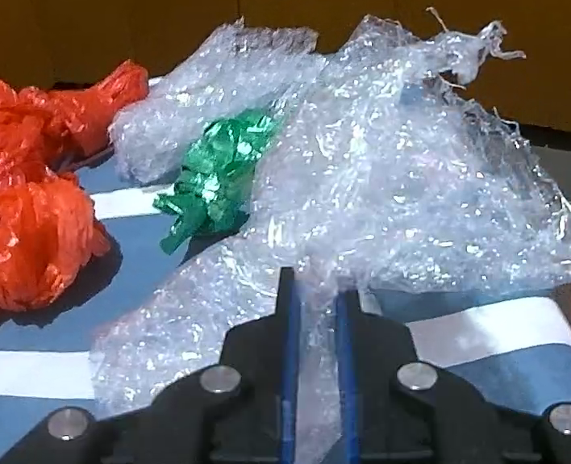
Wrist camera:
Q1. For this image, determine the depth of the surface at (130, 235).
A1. 30.0 cm

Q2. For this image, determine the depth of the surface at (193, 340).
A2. 14.4 cm

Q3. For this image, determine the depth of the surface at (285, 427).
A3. 7.5 cm

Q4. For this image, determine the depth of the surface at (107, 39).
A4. 131.7 cm

